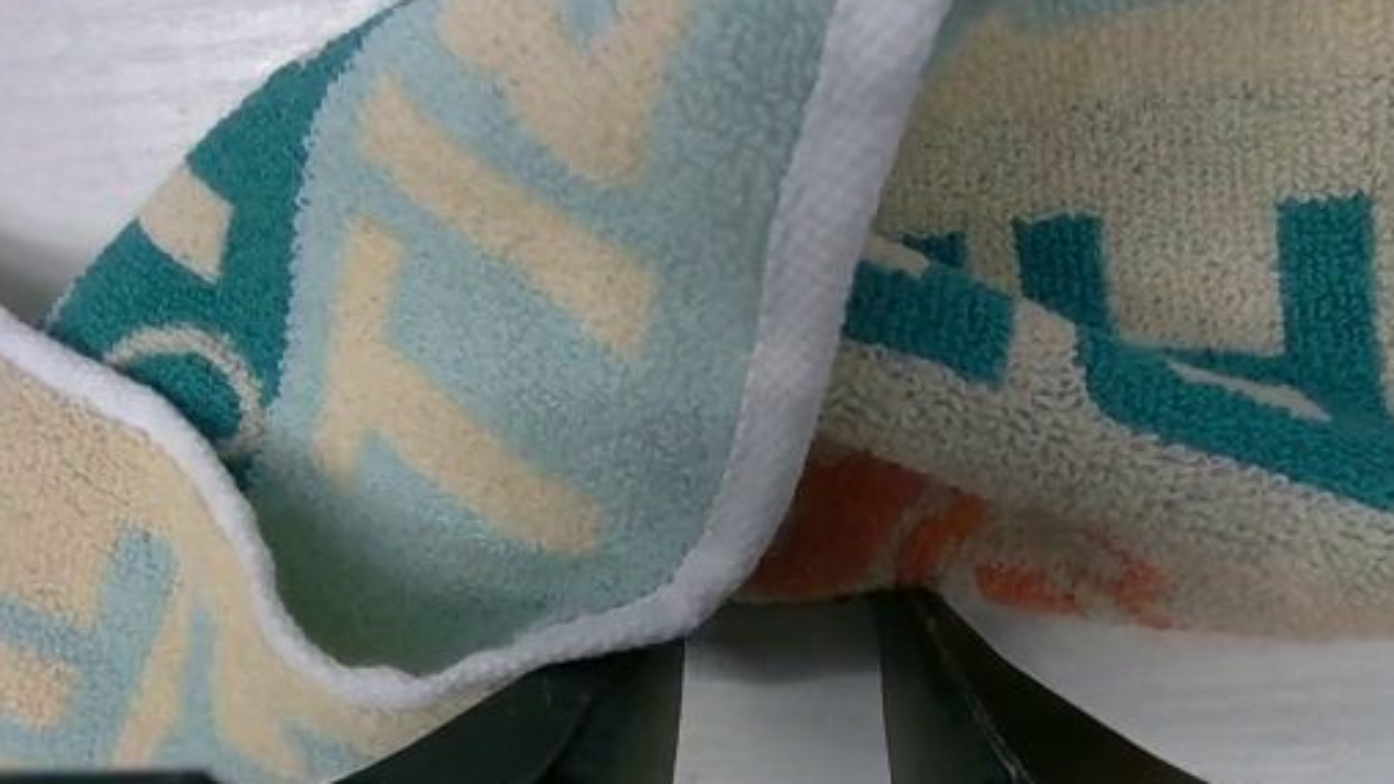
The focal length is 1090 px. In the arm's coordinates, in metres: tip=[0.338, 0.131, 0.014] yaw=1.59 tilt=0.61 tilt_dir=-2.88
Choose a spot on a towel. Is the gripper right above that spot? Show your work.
Towel: pixel (1131, 237)
Where the gripper would land: (779, 598)
Error right in the picture ≈ 0.042 m
Error up in the picture ≈ 0.049 m
Picture right, in the arm's axes = (cos(yaw), sin(yaw)) = (cos(1.59), sin(1.59)) = (-0.019, 1.000)
Picture up, in the arm's axes = (-sin(yaw), cos(yaw)) = (-1.000, -0.019)
Move = error right · picture right + error up · picture up = 0.042 · (-0.019, 1.000) + 0.049 · (-1.000, -0.019) = (-0.050, 0.041) m
Target = tip + move = (0.338, 0.131) + (-0.050, 0.041) = (0.288, 0.172) m
Length of the move = √((-0.050)² + 0.041²) = 0.065 m
Lined up (within 0.02 m)? 0.065 ≥ 0.02, so no
